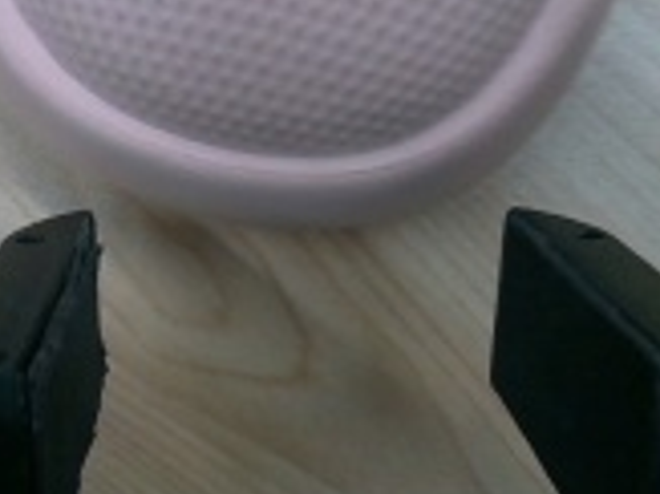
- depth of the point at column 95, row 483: 12.2 centimeters.
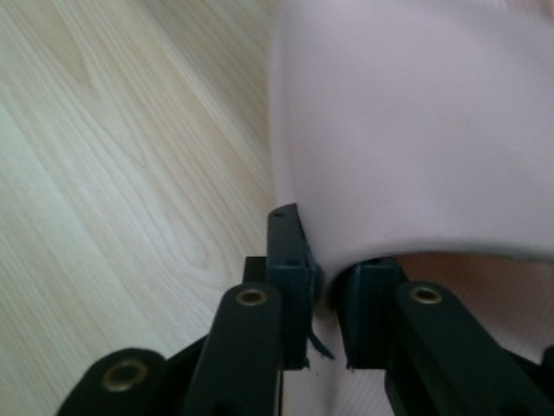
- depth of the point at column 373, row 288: 7.9 centimeters.
